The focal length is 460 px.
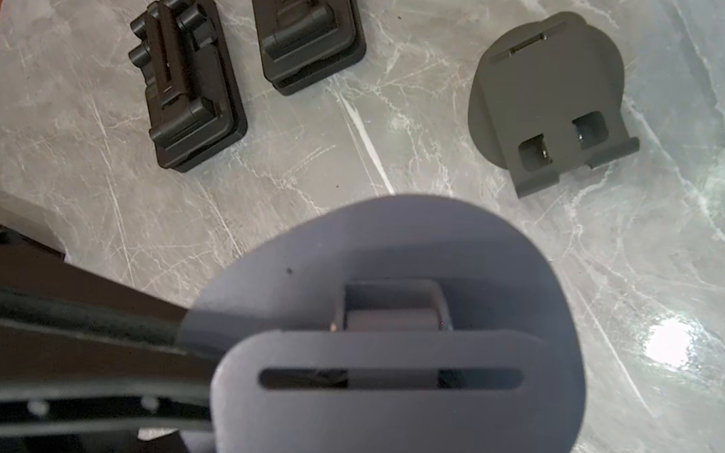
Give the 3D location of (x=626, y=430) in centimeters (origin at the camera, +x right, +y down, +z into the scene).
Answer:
(13.7, 9.8, 21.7)

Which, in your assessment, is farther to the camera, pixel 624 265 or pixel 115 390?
pixel 624 265

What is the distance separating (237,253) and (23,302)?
0.254 meters

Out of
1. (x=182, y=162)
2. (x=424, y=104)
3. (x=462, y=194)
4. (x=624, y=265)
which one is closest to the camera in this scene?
(x=624, y=265)

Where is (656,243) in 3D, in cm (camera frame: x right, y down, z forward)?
(15.4, 0.9, 22.9)

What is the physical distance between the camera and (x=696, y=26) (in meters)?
0.240

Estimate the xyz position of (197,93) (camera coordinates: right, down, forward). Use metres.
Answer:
(-0.116, -0.086, 0.348)

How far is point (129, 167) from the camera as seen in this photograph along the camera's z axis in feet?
1.298

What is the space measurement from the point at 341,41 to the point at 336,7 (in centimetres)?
2.2

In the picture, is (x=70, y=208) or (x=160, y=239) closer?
(x=160, y=239)

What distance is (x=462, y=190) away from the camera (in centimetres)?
27.7

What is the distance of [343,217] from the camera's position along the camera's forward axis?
0.091 meters

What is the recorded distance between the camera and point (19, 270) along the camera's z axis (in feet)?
0.309

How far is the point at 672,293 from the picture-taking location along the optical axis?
221mm

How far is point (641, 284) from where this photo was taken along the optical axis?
22.8 cm

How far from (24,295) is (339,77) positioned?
267mm

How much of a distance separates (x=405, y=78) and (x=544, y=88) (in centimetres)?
9.3

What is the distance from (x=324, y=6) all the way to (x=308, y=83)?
4.9cm

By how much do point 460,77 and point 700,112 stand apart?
13.2 centimetres

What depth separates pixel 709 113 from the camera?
230 millimetres

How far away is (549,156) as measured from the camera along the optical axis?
0.242 meters

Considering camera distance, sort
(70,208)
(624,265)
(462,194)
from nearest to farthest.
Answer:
(624,265), (462,194), (70,208)

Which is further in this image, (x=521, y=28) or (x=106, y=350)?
(x=521, y=28)
